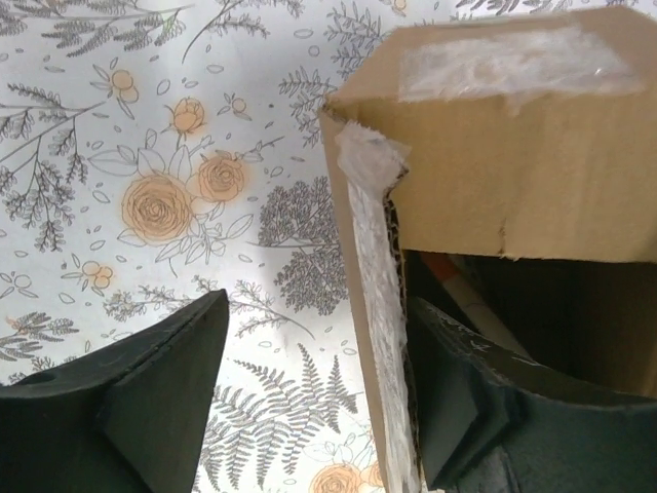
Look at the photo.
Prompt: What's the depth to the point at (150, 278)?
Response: 26.1 centimeters

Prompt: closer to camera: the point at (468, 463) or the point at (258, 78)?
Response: the point at (468, 463)

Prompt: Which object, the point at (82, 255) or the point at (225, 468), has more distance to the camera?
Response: the point at (225, 468)

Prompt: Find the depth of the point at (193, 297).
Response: 27.1 centimeters

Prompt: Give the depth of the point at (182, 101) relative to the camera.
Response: 24.8 centimeters

